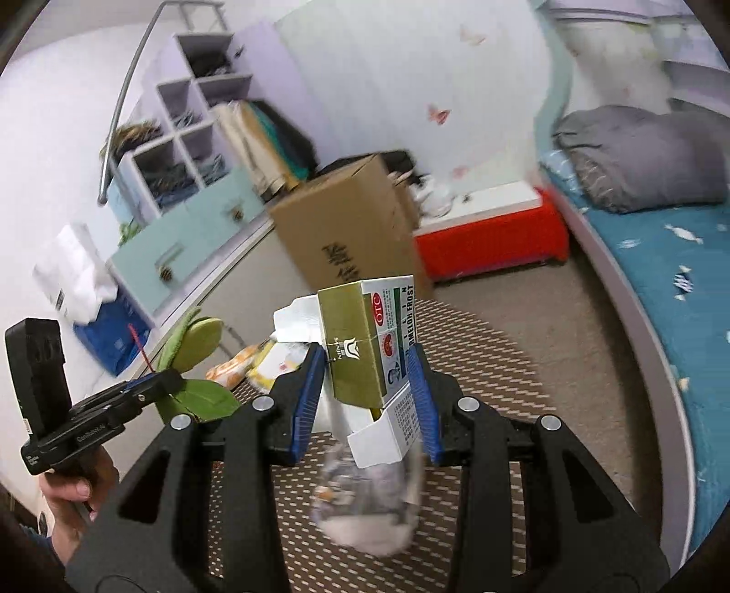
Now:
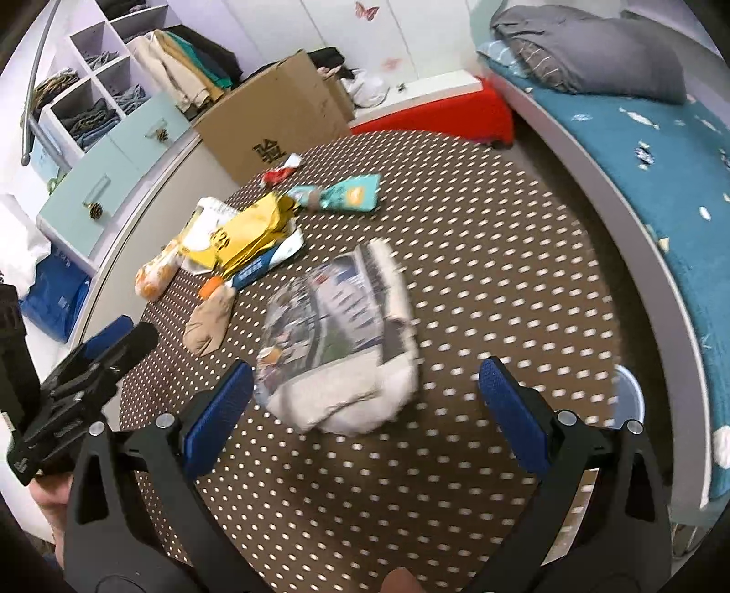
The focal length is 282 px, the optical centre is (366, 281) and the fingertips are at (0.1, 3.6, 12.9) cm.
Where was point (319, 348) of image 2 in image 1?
[360, 502]
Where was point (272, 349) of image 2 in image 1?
[326, 489]
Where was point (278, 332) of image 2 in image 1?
[332, 478]
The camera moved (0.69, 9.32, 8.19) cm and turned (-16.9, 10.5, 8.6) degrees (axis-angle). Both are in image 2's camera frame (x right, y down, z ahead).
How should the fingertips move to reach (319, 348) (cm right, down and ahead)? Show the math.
Match in image 1: (360, 502)
Lens distortion: too large to triangulate
Depth by eye ≈ 14.9 cm
Right of the camera = (x - centre x) × depth / focal length = (319 - 366) × 14.9 / 282 = -2.5 cm
Down from the camera = (y - centre y) × depth / focal length = (348 - 281) × 14.9 / 282 = 3.5 cm
Offset = (right, down, depth) - fingertips = (-2.5, 3.5, 14.9) - (0.1, 3.6, 12.9) = (-2.6, -0.1, 2.0) cm
If I closed now, would that point be between the fingertips? no
